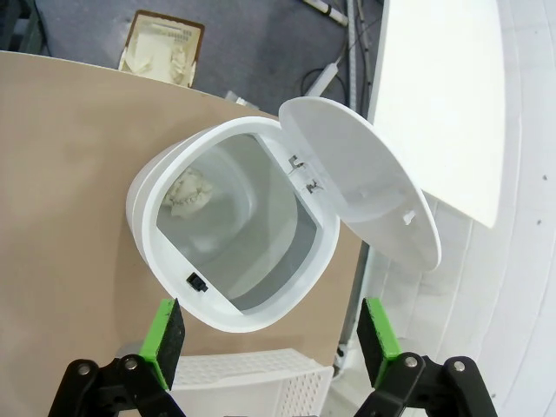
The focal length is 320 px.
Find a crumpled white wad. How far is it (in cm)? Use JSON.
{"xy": [193, 194], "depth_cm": 30.9}
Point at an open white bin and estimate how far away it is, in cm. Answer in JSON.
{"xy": [230, 239], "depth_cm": 33.8}
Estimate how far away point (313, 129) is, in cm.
15.3
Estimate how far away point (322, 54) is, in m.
1.43
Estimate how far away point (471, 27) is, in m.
0.60
